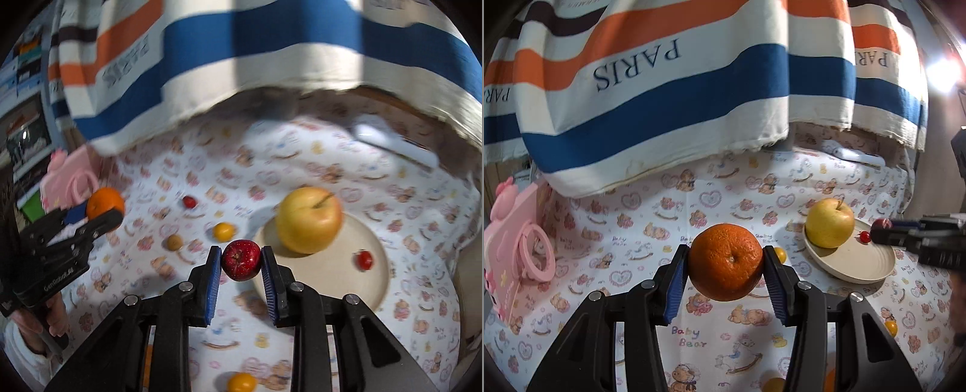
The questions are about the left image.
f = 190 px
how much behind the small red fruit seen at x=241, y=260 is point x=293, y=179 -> 158 mm.
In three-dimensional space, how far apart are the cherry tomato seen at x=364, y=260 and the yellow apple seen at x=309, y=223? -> 106 mm.
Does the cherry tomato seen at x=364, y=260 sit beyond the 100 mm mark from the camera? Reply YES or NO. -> YES.
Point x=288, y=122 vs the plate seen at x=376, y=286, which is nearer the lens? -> The plate seen at x=376, y=286.
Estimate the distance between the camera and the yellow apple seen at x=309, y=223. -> 195 mm.
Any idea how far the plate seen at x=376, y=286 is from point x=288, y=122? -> 256 mm.
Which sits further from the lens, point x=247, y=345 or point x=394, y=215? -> Point x=394, y=215.
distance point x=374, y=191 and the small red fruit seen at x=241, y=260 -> 234 mm.
